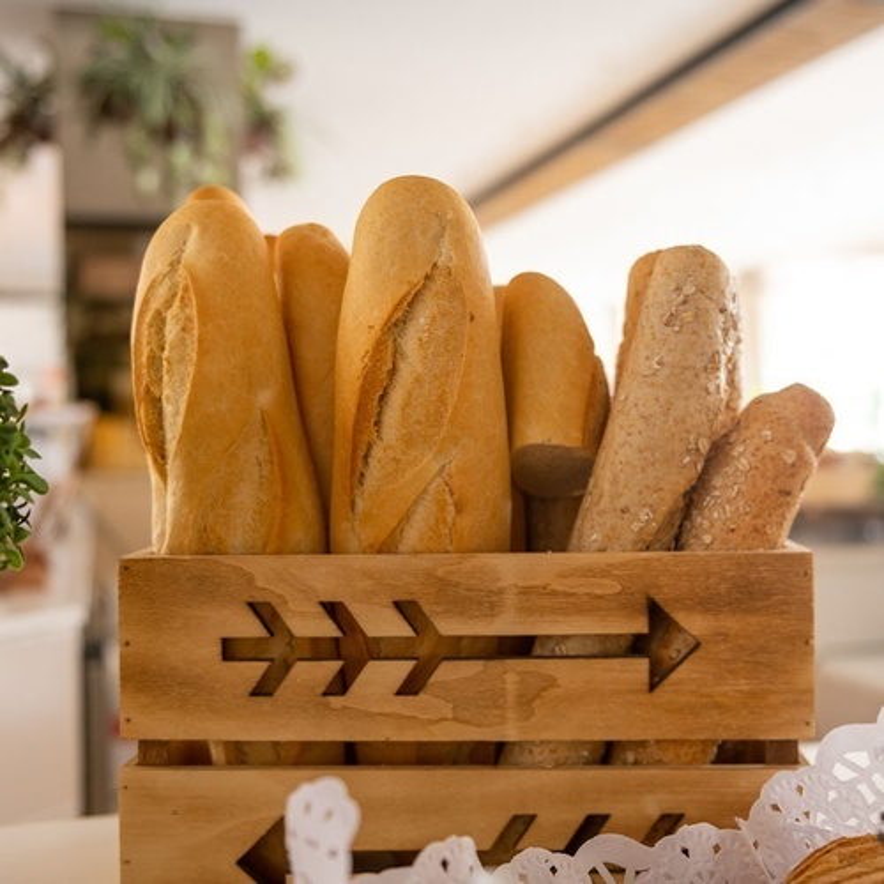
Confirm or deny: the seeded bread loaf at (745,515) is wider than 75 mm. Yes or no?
no

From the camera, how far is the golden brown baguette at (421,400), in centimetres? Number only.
75.7

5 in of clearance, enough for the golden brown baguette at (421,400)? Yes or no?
yes

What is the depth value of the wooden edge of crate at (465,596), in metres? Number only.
0.716

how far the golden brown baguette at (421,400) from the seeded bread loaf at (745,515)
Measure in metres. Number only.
0.152

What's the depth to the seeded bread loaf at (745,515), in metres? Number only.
0.739

